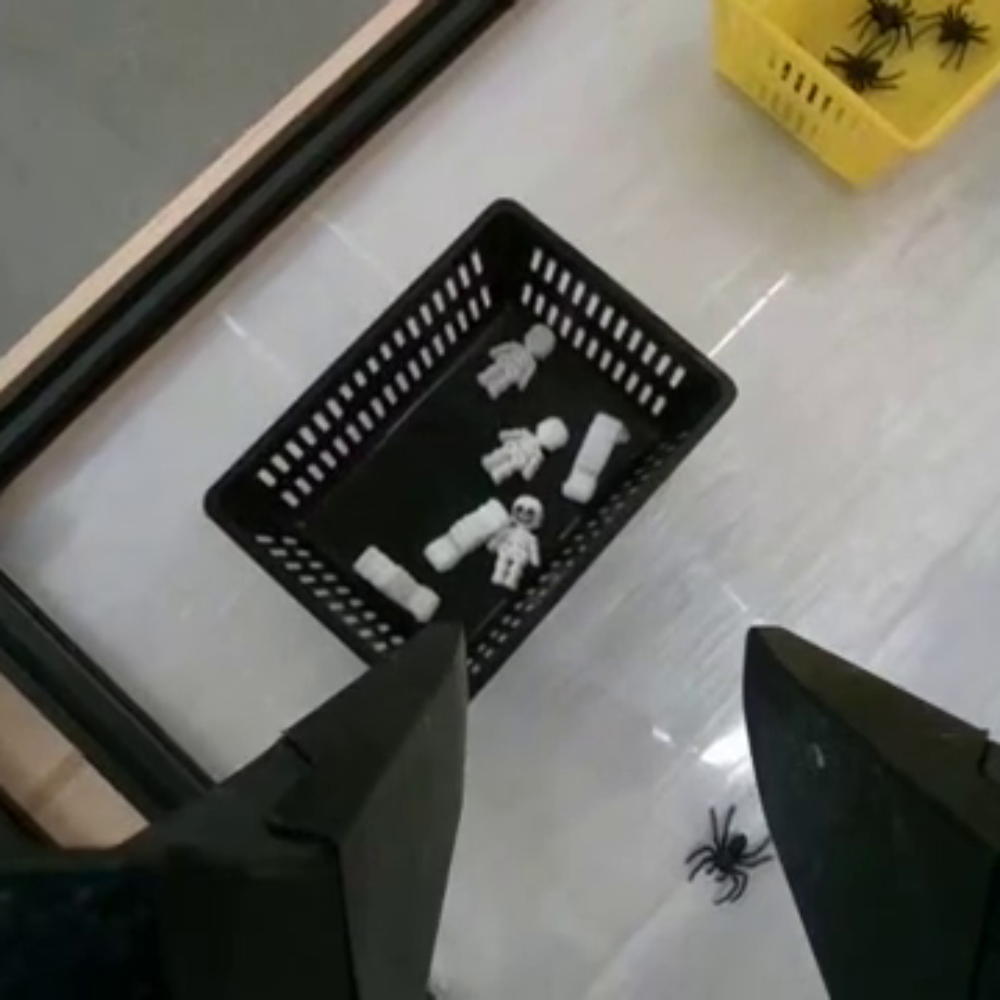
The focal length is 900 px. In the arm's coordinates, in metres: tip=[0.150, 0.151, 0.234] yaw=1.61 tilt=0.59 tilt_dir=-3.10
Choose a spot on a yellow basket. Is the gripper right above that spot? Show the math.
Yellow basket: at (856, 129)
Where the gripper would land: (559, 710)
Error right in the picture ≈ 0.119 m
Error up in the picture ≈ 0.222 m
Picture right, in the arm's axes = (cos(yaw), sin(yaw)) = (cos(1.61), sin(1.61)) = (-0.039, 0.999)
Picture up, in the arm's axes = (-sin(yaw), cos(yaw)) = (-0.999, -0.039)
Move = error right × picture right + error up × picture up = 0.119 × (-0.039, 0.999) + 0.222 × (-0.999, -0.039) = (-0.226, 0.110) m
Goal = tip + move = (0.150, 0.151) + (-0.226, 0.110) = (-0.076, 0.261) m
Length of the move = √((-0.226)² + 0.110²) = 0.251 m
Lined up (within 0.02 m)? 0.251 ≥ 0.02, so no
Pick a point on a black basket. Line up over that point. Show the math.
Black basket: at (362, 473)
Where the gripper would land: (559, 710)
Error right in the picture ≈ -0.076 m
Error up in the picture ≈ 0.091 m
Picture right, in the arm's axes = (cos(yaw), sin(yaw)) = (cos(1.61), sin(1.61)) = (-0.039, 0.999)
Picture up, in the arm's axes = (-sin(yaw), cos(yaw)) = (-0.999, -0.039)
Move = error right × picture right + error up × picture up = -0.076 × (-0.039, 0.999) + 0.091 × (-0.999, -0.039) = (-0.088, -0.079) m
Goal = tip + move = (0.150, 0.151) + (-0.088, -0.079) = (0.062, 0.072) m
Length of the move = √((-0.088)² + (-0.079)²) = 0.118 m
Lined up before the move (within 0.02 m)? 0.118 ≥ 0.02, so no
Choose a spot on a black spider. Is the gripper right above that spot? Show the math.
Black spider: at (726, 859)
Where the gripper would land: (559, 710)
Error right in the picture ≈ 0.062 m
Error up in the picture ≈ -0.054 m
Picture right, in the arm's axes = (cos(yaw), sin(yaw)) = (cos(1.61), sin(1.61)) = (-0.039, 0.999)
Picture up, in the arm's axes = (-sin(yaw), cos(yaw)) = (-0.999, -0.039)
Move = error right × picture right + error up × picture up = 0.062 × (-0.039, 0.999) + (-0.054) × (-0.999, -0.039) = (0.052, 0.064) m
Goal = tip + move = (0.150, 0.151) + (0.052, 0.064) = (0.202, 0.215) m
Length of the move = √(0.052² + 0.064²) = 0.082 m
Lined up (within 0.02 m)? 0.082 ≥ 0.02, so no
